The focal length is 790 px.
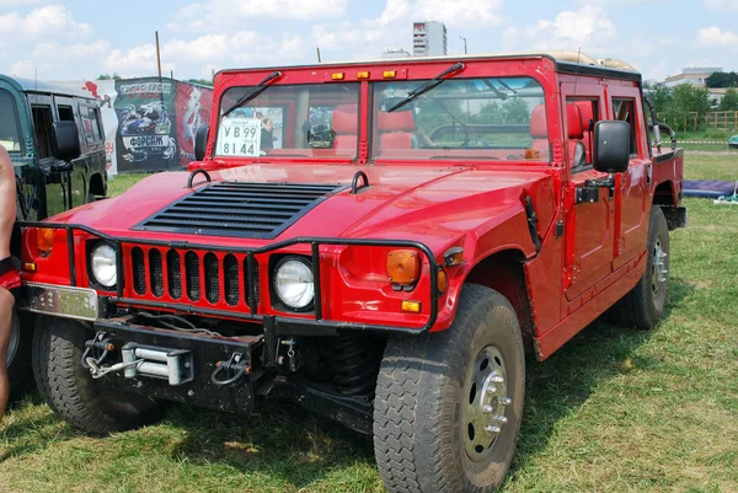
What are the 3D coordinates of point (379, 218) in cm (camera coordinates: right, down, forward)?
(4, -12, 333)

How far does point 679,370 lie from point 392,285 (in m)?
3.00

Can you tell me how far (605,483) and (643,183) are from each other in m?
2.71

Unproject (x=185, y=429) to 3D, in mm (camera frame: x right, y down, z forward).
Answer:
(-1013, 1009, 4375)

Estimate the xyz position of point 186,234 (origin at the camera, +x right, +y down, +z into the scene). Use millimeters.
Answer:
(-798, -54, 3471)

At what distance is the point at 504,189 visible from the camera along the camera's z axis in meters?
3.73

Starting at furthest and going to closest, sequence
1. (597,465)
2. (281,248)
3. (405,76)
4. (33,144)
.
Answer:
(33,144)
(405,76)
(597,465)
(281,248)

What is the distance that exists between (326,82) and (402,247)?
2.17 meters

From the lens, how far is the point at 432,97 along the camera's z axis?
4.52 m

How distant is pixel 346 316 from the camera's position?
3.06 meters

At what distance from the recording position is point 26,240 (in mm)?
3857

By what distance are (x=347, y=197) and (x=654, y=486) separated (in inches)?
76.5

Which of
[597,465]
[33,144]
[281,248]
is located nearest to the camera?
[281,248]

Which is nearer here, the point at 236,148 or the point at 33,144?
the point at 236,148

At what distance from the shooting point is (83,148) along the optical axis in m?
7.56

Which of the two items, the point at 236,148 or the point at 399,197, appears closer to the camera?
the point at 399,197

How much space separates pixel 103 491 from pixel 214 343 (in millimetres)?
1074

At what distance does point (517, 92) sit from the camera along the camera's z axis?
14.5 feet

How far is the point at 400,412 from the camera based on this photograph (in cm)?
311

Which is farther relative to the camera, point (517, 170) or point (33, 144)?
point (33, 144)

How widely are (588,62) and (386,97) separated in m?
1.57

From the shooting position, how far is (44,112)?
6.66 m

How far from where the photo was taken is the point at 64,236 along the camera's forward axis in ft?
12.1
